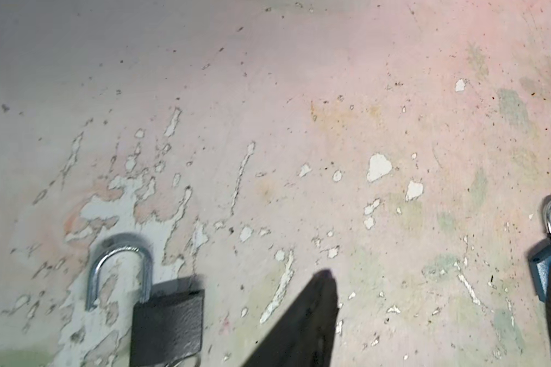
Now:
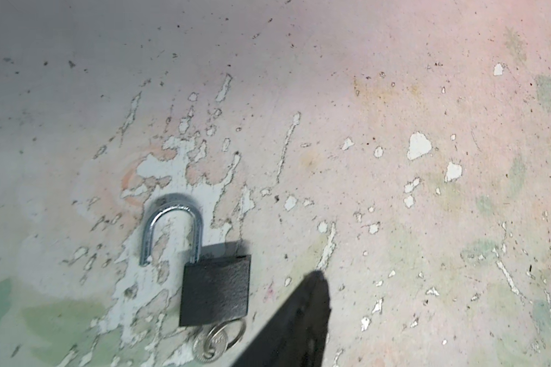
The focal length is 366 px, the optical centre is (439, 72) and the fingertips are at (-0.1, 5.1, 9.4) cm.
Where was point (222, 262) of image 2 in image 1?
[174, 299]
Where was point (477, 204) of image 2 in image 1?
[438, 221]
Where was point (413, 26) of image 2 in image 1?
[372, 47]
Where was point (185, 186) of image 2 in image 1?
[133, 225]
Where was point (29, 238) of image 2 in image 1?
out of view
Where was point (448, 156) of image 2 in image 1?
[408, 175]
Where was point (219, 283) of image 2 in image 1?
[170, 322]
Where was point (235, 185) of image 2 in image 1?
[186, 220]
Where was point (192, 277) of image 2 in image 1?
[142, 317]
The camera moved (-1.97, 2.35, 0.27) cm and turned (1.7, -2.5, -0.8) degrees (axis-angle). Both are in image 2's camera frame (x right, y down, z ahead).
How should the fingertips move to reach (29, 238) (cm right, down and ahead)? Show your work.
Same point in image 1: out of view, so can't triangulate
Depth ≈ 17.4 cm
Right of the camera ≈ -19.6 cm
Down from the camera ≈ 7.3 cm
Offset = (right, down, depth) − fingertips = (-19.6, 7.3, 17.4) − (-0.1, 5.1, 9.4) = (-19.5, 2.2, 8.0) cm
Between the fingers? no
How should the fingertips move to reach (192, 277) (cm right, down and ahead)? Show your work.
Same point in image 1: (142, 317)
Lens distortion: small
Corrected for the turn = (142, 317) rotated by (-1.7, 2.5, 0.8) degrees = (159, 320)
Parallax in y = 320 − 277 = 43 px
Pixels from centre = 320 − 72 = 248 px
Depth = (focal length × move down − pixels from centre × move ahead) / parallax = (366 × 2.35 − 248 × 0.27) / 43 = (860.1 − 66.96) / 43 = 793.14 / 43 = 18.4 cm
Right of the camera ≈ -12.4 cm
Down from the camera ≈ 9.5 cm
Offset = (right, down, depth) − fingertips = (-12.4, 9.5, 18.4) − (-0.1, 5.1, 9.4) = (-12.3, 4.4, 9.0) cm
Between the fingers? no
